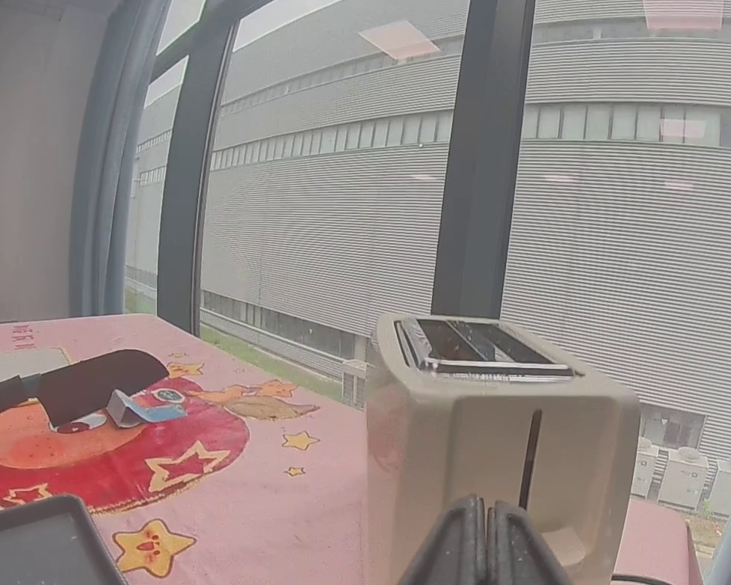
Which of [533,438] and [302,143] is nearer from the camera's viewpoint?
[533,438]

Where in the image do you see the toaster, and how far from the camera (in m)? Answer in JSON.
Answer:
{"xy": [500, 432], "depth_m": 0.143}

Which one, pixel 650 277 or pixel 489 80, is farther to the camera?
pixel 489 80

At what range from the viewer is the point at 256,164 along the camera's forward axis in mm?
1436

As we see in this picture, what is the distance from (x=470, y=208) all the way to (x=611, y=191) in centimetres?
25.9

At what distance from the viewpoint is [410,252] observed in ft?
3.000

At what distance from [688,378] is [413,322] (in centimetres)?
51.3

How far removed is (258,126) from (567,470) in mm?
1555

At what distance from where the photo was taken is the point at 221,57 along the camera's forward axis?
1703 mm

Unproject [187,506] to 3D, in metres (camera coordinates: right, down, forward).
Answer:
(-0.157, 0.171, 0.300)

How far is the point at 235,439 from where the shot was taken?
1.396 feet

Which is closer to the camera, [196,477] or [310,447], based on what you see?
[196,477]

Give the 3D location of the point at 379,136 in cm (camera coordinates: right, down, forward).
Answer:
(2.2, -40.5, 99.4)

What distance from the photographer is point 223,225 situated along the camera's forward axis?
5.286ft

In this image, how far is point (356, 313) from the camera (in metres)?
1.050

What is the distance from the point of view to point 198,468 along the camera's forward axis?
360 mm

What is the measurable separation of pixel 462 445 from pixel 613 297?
57.0 centimetres

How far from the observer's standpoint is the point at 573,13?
62.4cm
